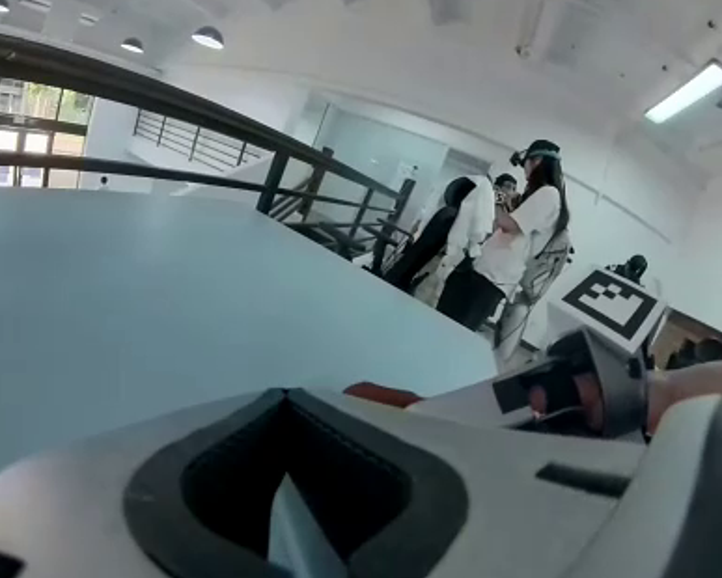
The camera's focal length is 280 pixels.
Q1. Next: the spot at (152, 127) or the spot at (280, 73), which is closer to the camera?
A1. The spot at (280, 73).

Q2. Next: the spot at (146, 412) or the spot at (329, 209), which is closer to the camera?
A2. The spot at (146, 412).

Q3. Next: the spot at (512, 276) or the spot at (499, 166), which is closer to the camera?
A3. The spot at (512, 276).

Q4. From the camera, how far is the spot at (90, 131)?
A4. 3.95 m.

